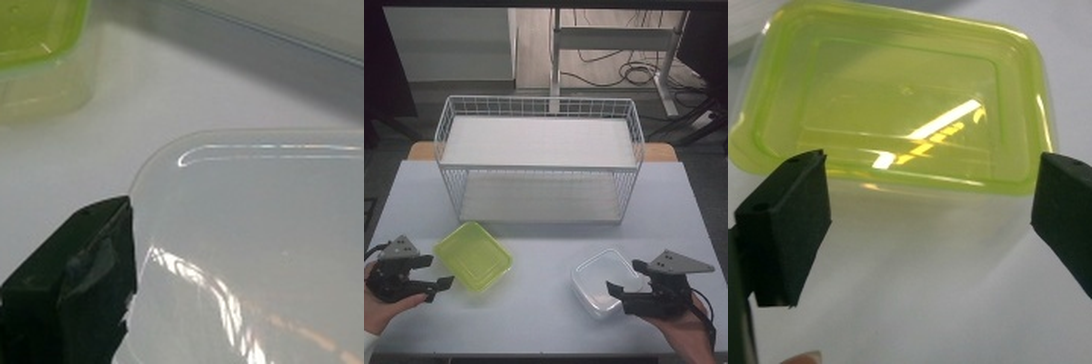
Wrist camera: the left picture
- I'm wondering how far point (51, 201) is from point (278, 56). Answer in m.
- ~0.176 m.
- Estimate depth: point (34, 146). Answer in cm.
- ~31.2 cm.
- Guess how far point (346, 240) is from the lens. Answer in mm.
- ~210 mm.
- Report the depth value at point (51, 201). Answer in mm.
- ~278 mm.
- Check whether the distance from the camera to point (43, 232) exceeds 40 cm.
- No.
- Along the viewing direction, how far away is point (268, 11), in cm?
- ~33.0 cm.
